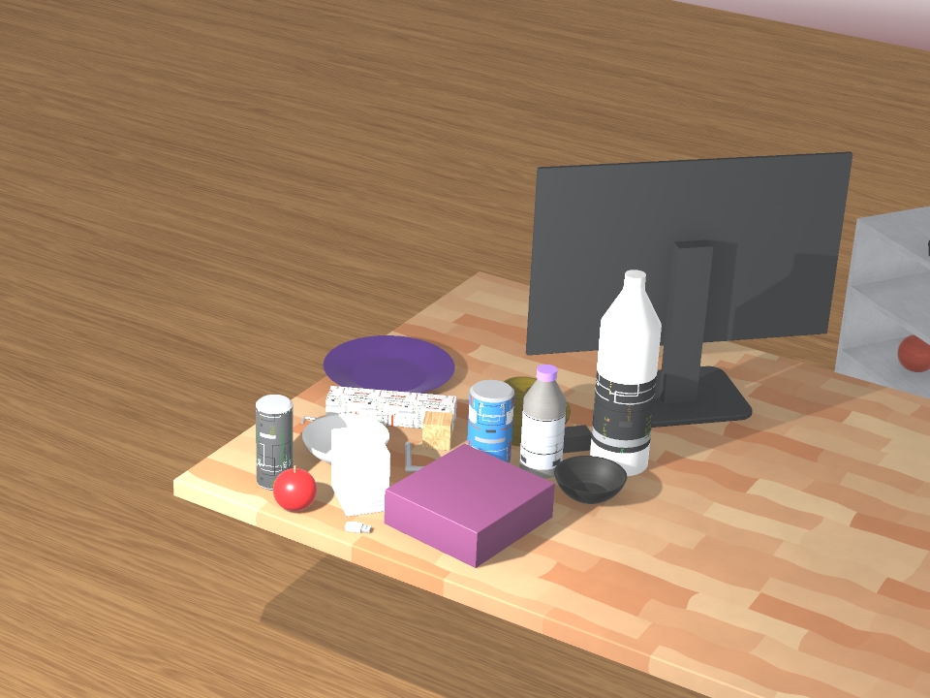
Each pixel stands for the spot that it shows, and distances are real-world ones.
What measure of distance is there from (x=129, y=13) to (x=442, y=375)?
426.1 centimetres

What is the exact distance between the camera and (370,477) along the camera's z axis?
8.559ft

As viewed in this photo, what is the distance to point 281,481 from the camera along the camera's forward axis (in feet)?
8.561

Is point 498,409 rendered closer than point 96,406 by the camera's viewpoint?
Yes

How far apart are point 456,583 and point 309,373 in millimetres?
1959

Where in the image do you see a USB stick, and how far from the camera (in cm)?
(356, 527), 258.7 cm

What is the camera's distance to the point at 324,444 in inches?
109.93

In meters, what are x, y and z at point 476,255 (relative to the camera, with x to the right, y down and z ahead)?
(0.030, -0.255, 5.046)

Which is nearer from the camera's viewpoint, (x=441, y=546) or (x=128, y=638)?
(x=441, y=546)

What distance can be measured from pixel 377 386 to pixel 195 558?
2.935ft

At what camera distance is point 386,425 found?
2863mm

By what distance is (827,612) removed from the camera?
2465 mm

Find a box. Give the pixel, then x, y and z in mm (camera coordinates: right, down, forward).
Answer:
[388, 405], at (-117, 87, 2847)

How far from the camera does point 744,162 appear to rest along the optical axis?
9.204ft

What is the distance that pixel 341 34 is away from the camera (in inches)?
265.26

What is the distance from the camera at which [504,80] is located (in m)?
6.349

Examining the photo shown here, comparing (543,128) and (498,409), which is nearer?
(498,409)

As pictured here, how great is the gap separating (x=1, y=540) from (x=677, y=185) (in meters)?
1.675

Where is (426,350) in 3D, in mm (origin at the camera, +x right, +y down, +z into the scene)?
(-63, 2, 3060)
